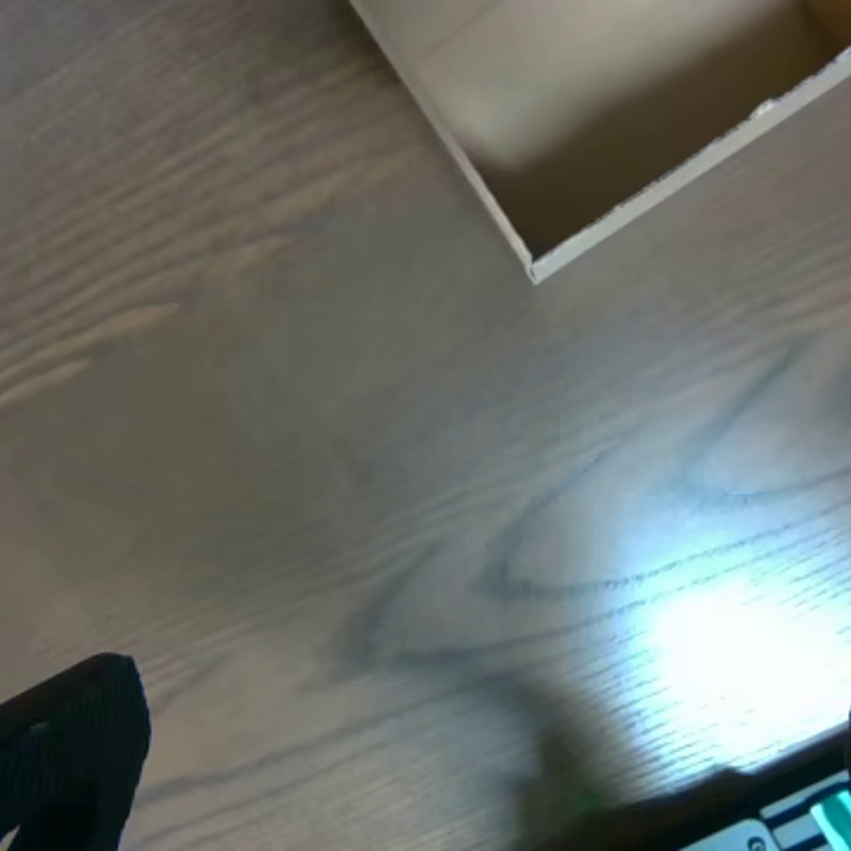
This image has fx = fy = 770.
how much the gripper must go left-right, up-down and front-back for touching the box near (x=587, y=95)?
That's 5 centimetres right, 5 centimetres up and 35 centimetres forward.
